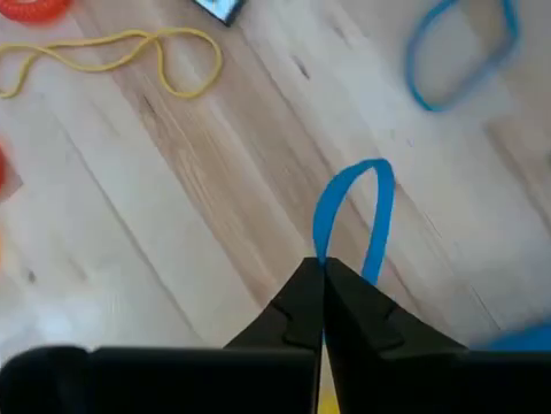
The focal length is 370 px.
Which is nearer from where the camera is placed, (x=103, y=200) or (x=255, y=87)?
(x=255, y=87)

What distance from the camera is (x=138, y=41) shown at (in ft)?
0.70

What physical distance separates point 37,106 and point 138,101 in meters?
0.07

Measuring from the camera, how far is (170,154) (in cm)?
21.9

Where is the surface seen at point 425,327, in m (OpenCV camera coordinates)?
(0.026, 0.021, 0.064)

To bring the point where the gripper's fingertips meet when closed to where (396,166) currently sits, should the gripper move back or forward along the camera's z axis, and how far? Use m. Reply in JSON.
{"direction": "forward", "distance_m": 0.089}

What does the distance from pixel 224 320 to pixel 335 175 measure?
109mm

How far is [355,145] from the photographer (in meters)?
0.20

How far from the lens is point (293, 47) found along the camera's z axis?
0.20 m

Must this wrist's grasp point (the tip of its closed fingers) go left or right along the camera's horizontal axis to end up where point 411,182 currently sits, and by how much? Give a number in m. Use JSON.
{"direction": "right", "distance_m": 0.059}

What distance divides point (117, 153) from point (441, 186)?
18.5cm

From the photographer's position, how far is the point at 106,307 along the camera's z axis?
239 millimetres

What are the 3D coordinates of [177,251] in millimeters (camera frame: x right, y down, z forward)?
(-59, 27, 226)

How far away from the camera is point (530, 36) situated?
179 mm

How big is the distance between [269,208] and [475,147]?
0.375 ft

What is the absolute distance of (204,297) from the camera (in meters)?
0.23

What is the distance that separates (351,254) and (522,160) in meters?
0.10

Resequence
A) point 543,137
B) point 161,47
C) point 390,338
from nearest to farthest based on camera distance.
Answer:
point 390,338 < point 543,137 < point 161,47

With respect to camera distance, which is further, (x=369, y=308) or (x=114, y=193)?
(x=114, y=193)

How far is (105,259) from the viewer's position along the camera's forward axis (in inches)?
9.24

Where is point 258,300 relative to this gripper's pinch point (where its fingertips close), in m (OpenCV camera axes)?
(-0.024, 0.036, 0.112)

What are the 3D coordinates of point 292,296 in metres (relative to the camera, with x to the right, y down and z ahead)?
(0.004, 0.019, 0.078)

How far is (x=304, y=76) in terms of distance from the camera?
20.0cm

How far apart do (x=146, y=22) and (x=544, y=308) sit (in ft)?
0.88

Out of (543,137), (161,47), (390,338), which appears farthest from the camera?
(161,47)

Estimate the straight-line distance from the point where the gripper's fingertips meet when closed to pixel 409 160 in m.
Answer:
0.11

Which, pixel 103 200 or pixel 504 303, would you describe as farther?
pixel 103 200
